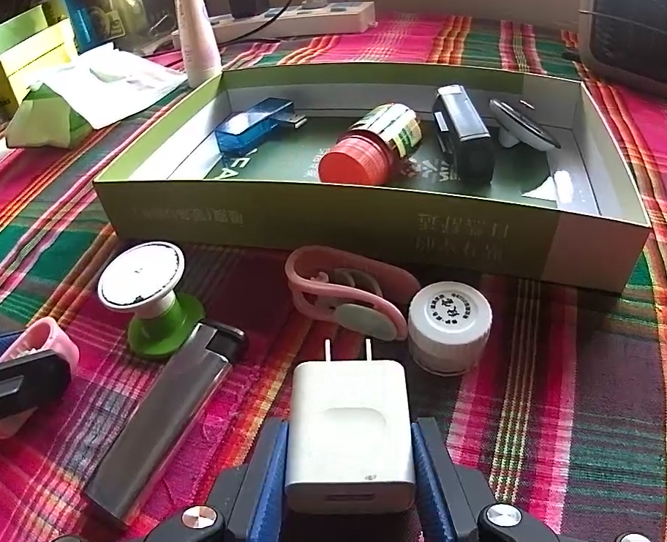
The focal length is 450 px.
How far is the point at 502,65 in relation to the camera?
347 mm

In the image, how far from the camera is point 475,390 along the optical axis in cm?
13.7

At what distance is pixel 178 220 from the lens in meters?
0.196

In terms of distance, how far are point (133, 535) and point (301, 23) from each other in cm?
51.2

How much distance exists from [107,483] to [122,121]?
1.076 ft

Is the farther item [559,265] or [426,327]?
[559,265]

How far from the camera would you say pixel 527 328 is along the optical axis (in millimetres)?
152

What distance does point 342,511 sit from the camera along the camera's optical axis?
0.343 feet

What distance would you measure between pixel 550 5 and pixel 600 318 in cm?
52.0

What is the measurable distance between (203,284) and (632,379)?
0.567 ft

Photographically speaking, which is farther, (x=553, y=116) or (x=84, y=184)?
(x=84, y=184)

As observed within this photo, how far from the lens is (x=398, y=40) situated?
16.56 inches

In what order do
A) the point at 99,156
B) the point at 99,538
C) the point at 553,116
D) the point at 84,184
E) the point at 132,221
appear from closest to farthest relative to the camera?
the point at 99,538
the point at 132,221
the point at 553,116
the point at 84,184
the point at 99,156

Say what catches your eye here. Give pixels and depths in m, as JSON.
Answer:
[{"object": "green box", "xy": [334, 225], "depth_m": 0.174}, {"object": "white charger", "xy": [349, 437], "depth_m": 0.107}]

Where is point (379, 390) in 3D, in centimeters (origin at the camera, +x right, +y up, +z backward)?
(1.2, -3.2, -11.9)

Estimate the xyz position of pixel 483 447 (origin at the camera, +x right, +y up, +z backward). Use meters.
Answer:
(0.045, -0.052, -0.122)

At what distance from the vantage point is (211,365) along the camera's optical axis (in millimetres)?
144

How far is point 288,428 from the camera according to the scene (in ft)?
0.372
